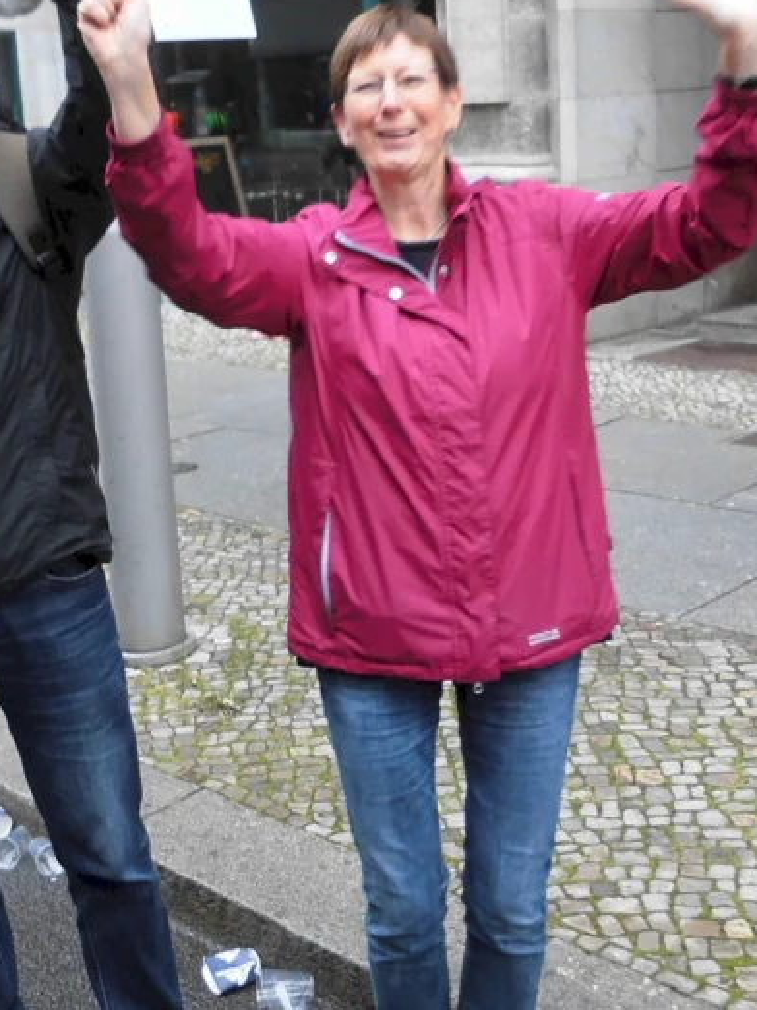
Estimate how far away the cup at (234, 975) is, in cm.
268.6
